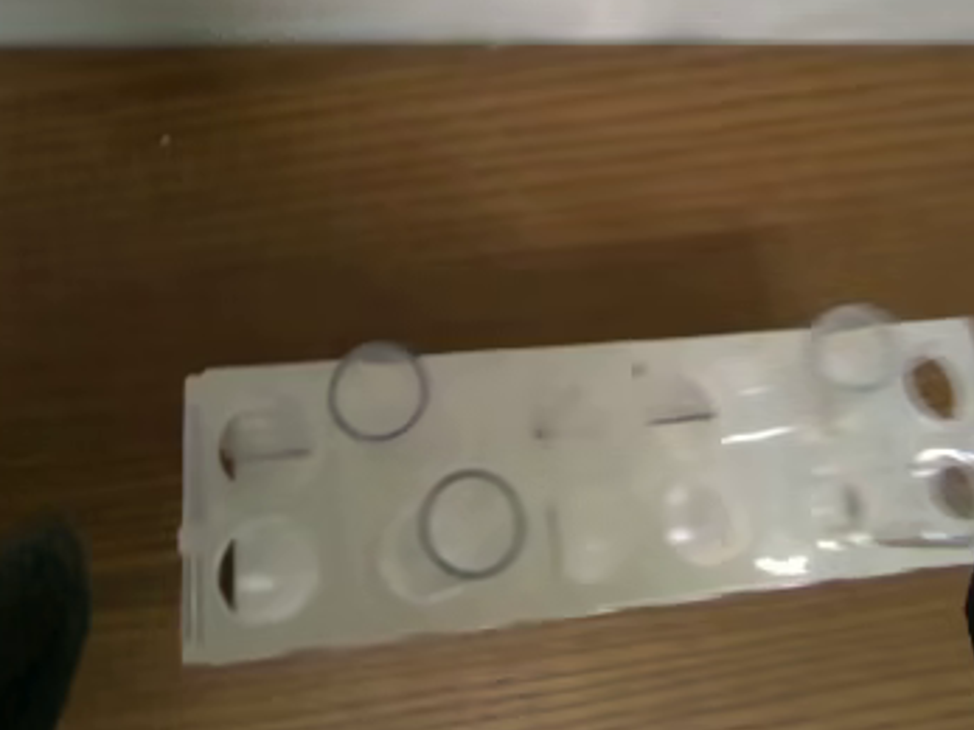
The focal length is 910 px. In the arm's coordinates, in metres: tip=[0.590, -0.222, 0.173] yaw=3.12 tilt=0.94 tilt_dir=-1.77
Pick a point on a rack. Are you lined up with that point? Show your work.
Rack: pixel (599, 489)
Where the gripper would land, going straight down: (440, 619)
Error right in the image ≈ 0.030 m
Error up in the image ≈ 0.027 m
Image right, in the arm's axes = (cos(yaw), sin(yaw)) = (cos(3.12), sin(3.12)) = (-1.000, 0.022)
Image up, in the arm's axes = (-sin(yaw), cos(yaw)) = (-0.022, -1.000)
Move = error right · image right + error up · image up = 0.030 · (-1.000, 0.022) + 0.027 · (-0.022, -1.000) = (-0.031, -0.026) m
New position = tip + move = (0.590, -0.222) + (-0.031, -0.026) = (0.559, -0.248) m
Distance to move = √((-0.031)² + (-0.026)²) = 0.040 m
Lined up (within 0.02 m)? 0.040 ≥ 0.02, so no
